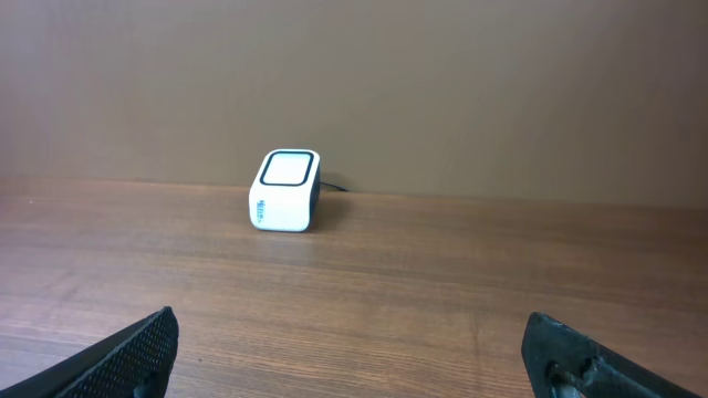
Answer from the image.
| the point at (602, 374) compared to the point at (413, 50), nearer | point at (602, 374) |
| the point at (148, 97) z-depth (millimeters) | 643 |
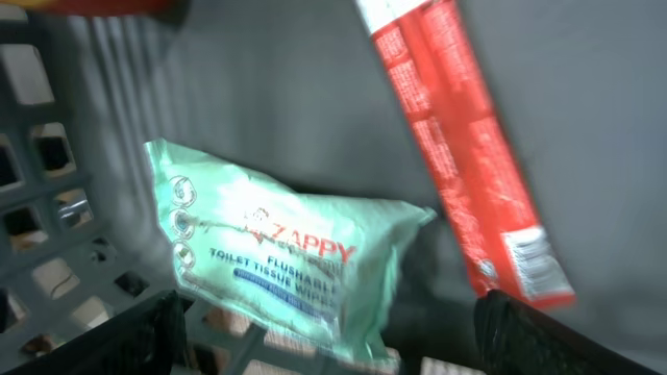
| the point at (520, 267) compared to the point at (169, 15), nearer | point at (520, 267) |
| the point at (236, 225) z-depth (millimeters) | 134 |
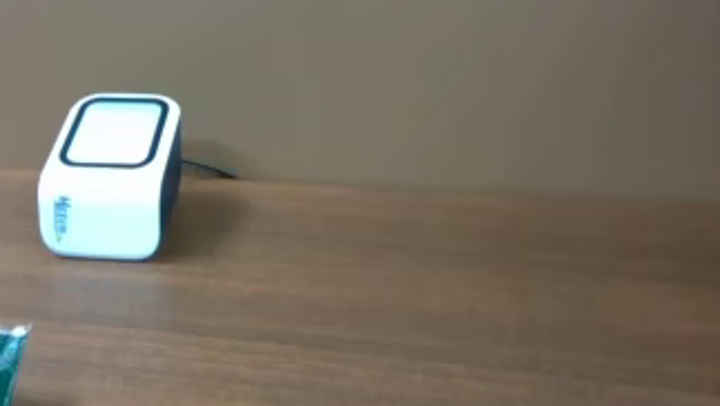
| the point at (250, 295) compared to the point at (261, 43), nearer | point at (250, 295) |
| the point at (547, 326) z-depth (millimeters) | 469 |
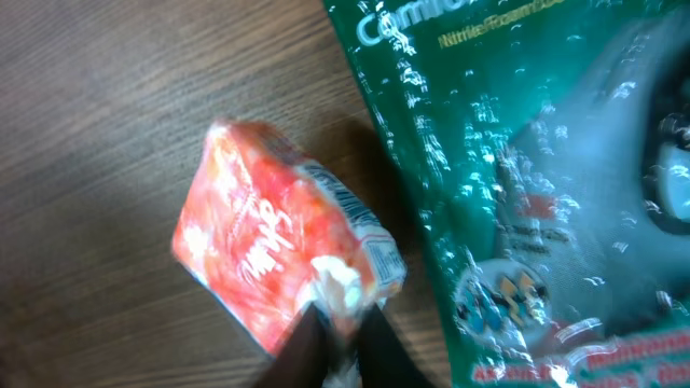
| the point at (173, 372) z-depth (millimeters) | 183 |
